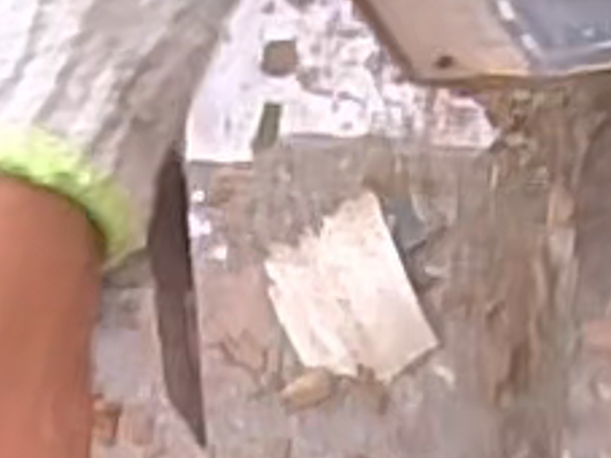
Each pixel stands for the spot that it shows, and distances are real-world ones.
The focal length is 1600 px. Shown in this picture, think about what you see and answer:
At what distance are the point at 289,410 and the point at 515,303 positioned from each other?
8.8 centimetres

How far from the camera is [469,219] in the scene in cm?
57.4

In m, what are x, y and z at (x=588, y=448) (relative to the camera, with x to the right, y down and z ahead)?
(0.084, 0.065, 0.474)

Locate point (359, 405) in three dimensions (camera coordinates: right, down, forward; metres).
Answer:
(0.019, 0.062, 0.565)

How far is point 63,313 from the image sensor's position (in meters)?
0.264

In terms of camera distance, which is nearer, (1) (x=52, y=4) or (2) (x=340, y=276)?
(1) (x=52, y=4)

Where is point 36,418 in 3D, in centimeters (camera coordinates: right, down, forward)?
(-4.3, 3.0, 26.2)

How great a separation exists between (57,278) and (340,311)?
0.313m

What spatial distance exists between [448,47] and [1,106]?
11.5cm

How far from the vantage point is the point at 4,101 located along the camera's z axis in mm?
246

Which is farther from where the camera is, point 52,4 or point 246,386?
point 246,386

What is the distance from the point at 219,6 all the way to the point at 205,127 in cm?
32.3

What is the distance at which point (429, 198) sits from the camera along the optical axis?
1.880 feet

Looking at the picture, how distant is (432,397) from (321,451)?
1.69 inches

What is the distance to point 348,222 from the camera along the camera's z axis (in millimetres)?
574

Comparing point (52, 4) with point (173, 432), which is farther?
point (173, 432)

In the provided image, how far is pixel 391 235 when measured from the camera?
570mm

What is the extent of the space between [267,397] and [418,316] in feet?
0.200

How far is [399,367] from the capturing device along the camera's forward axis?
0.565m

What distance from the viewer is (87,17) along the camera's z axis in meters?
0.251

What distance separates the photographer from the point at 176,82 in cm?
26.5
